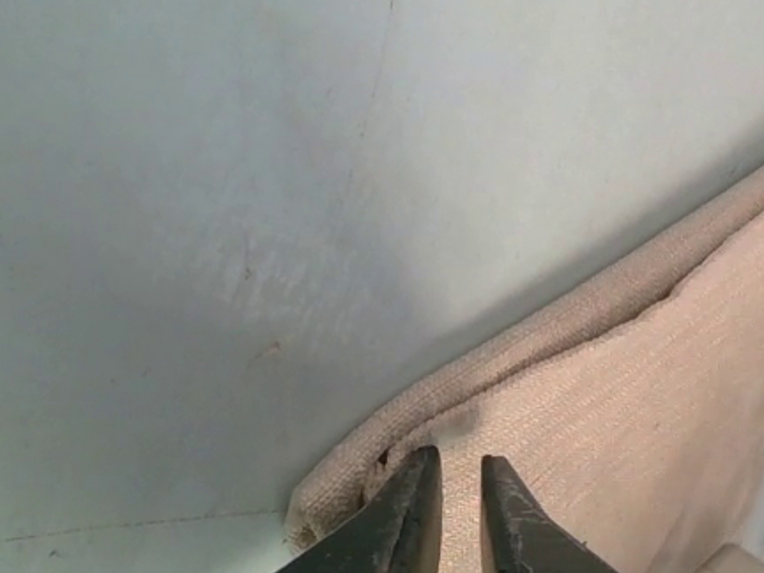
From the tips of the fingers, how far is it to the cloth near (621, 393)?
7.3 cm
